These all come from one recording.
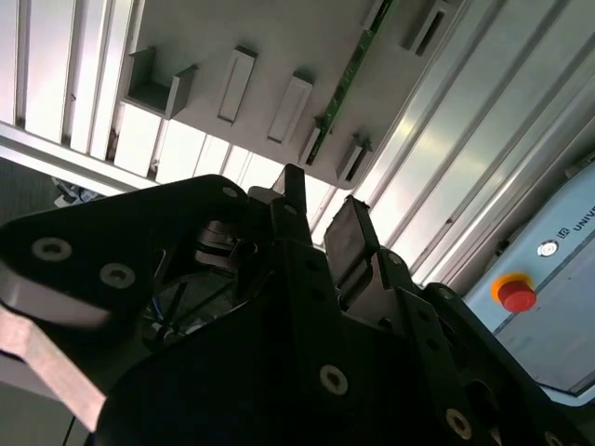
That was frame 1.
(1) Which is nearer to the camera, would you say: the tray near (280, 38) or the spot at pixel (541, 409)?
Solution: The spot at pixel (541, 409) is in front.
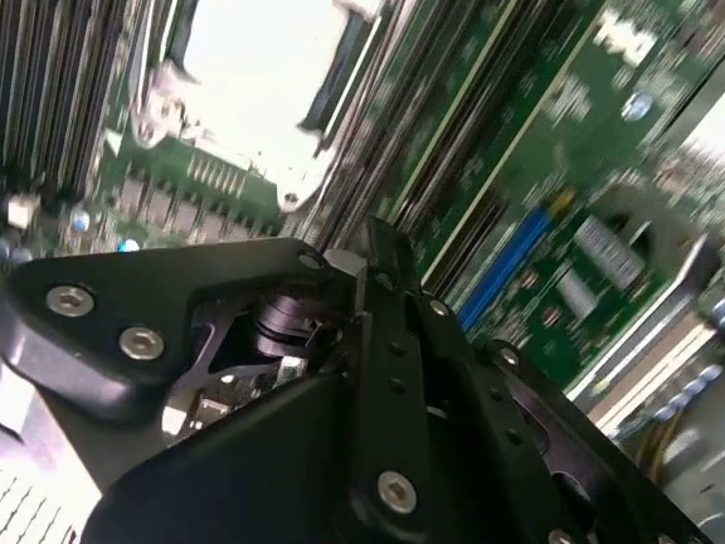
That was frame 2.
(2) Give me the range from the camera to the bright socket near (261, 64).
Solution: Approximately 15.8 centimetres.
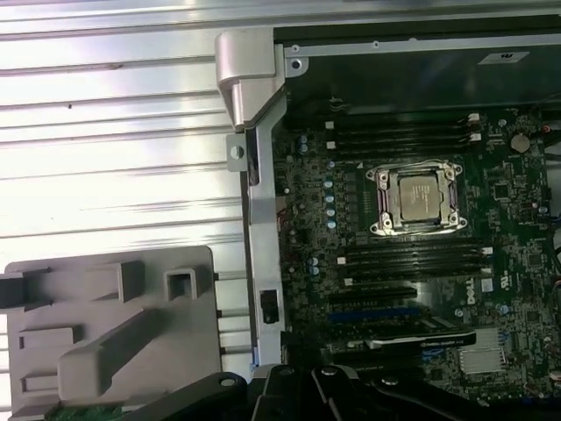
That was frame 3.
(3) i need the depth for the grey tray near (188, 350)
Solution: Estimated at 36.3 centimetres.
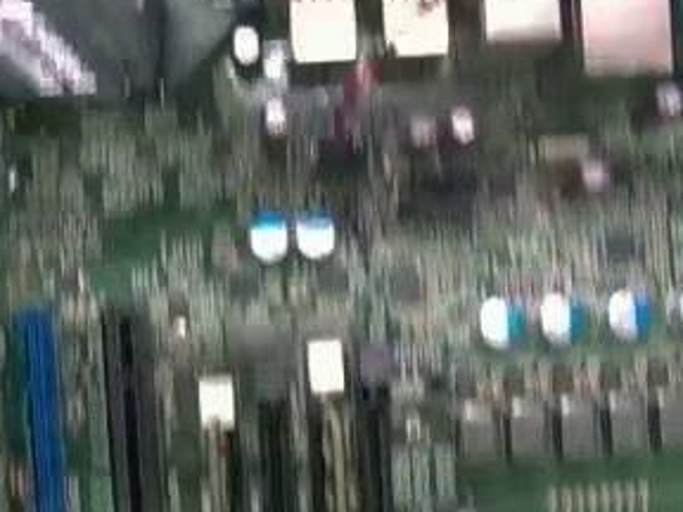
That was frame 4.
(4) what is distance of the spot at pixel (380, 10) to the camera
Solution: That's 18.6 centimetres.
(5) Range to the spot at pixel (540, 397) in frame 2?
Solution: 11.3 centimetres or so.
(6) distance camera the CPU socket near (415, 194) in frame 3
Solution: I'd estimate 35.4 centimetres.
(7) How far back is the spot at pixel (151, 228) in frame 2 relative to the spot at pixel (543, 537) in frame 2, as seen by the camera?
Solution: 12.4 centimetres more distance.
